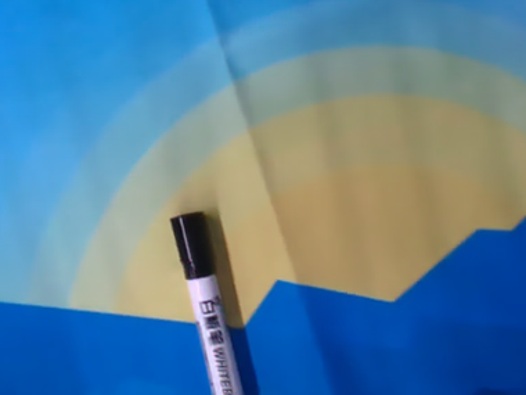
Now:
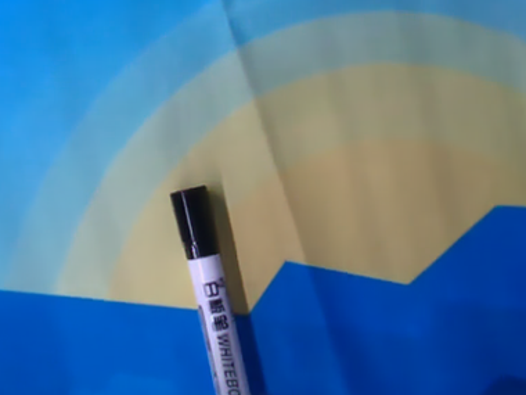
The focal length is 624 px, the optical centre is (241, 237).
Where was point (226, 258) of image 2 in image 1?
[222, 278]
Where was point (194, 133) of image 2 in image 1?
[193, 162]
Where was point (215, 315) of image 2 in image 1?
[211, 330]
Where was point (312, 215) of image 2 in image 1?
[302, 238]
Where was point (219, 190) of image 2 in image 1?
[215, 215]
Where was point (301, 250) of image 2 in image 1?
[291, 270]
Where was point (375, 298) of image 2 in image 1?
[361, 314]
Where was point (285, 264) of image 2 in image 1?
[277, 282]
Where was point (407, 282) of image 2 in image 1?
[392, 299]
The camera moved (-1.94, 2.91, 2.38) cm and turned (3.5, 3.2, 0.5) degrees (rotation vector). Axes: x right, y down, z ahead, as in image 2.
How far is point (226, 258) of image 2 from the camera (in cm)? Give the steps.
In image 1: (222, 278)
Lens distortion: small
Without the rotation = (222, 278) rotated by (-3.5, -3.2, -0.5) degrees = (187, 317)
Shift in y = 317 - 258 = 59 px
Pixels from centre = 317 - 237 = 80 px
Depth = (focal length × move down - pixels from centre × move ahead) / shift = (624 × 2.91 - 80 × 2.38) / 59 = (1815.84 - 190.4) / 59 = 1625.44 / 59 = 27.5 cm
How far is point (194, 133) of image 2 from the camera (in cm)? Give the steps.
In image 1: (193, 162)
Lens distortion: small
Without the rotation = (193, 162) rotated by (-3.5, -3.2, -0.5) degrees = (158, 201)
Shift in y = 201 - 133 = 68 px
Pixels from centre = 201 - 237 = -36 px
Depth = (focal length × move down - pixels from centre × move ahead) / shift = (624 × 2.91 - (-36) × 2.38) / 68 = (1815.84 - (-85.68)) / 68 = 1901.52 / 68 = 28.0 cm
